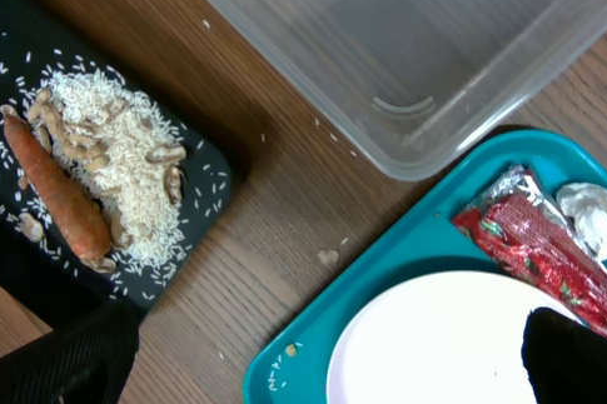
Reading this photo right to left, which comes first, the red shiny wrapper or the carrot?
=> the red shiny wrapper
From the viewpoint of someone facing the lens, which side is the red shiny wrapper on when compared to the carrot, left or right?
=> left
